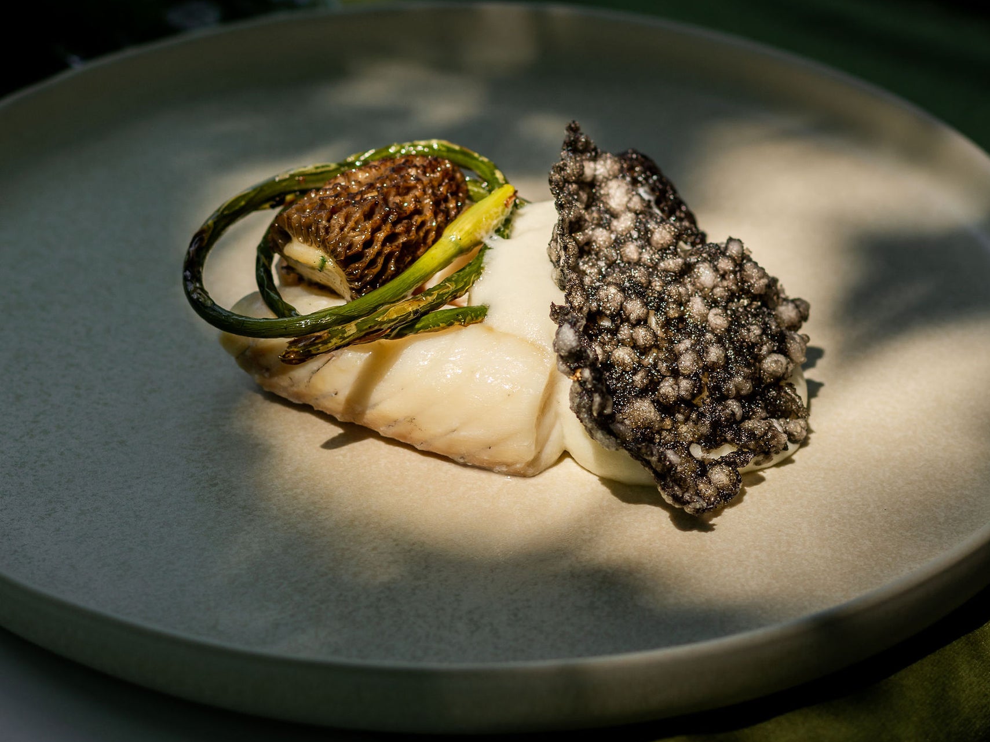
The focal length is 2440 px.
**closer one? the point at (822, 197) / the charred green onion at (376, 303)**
That would be the charred green onion at (376, 303).

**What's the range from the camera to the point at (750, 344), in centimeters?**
Approximately 46.9 centimeters.

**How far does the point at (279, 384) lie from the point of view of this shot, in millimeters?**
480 millimeters from the camera.

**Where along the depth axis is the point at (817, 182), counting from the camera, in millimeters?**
The point at (817, 182) sits about 571 millimeters away.

